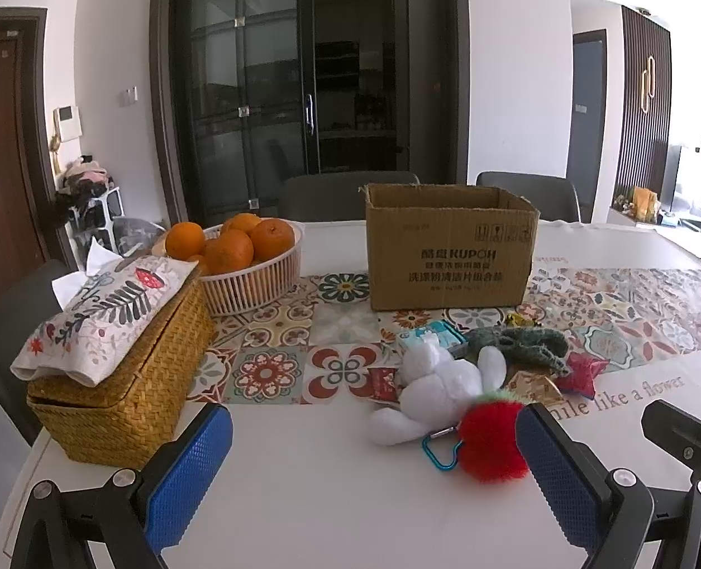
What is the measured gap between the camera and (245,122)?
1.564m

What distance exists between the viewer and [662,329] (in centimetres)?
39.0

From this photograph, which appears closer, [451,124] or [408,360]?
[408,360]

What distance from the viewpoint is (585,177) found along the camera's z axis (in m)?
2.582

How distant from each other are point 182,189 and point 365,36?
4.143 feet

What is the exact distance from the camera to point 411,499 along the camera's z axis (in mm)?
241

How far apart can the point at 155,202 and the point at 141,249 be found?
0.281 meters

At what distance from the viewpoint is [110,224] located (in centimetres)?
150.1

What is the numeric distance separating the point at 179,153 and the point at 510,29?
180.4cm

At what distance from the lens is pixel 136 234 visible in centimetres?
155.2

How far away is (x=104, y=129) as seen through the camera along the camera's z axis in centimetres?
140.7

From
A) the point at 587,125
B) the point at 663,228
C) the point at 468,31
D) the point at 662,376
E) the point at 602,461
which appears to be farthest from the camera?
the point at 587,125

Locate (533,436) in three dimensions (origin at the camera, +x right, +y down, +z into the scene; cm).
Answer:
(5.7, 4.7, 8.9)

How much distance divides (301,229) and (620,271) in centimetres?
66.9

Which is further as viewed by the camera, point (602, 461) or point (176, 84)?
point (176, 84)

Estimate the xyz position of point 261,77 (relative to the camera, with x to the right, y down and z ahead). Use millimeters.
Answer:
(-455, -1037, 1452)

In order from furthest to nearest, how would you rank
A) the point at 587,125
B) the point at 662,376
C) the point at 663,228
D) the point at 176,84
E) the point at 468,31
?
the point at 587,125 → the point at 663,228 → the point at 176,84 → the point at 468,31 → the point at 662,376

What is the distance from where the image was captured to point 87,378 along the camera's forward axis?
0.703ft

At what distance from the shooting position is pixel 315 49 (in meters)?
1.480

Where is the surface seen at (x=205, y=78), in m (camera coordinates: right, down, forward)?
(-0.760, -1.072, 1.432)

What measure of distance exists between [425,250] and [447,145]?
58.07 inches

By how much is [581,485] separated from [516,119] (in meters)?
1.803

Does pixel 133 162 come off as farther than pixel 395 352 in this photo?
Yes
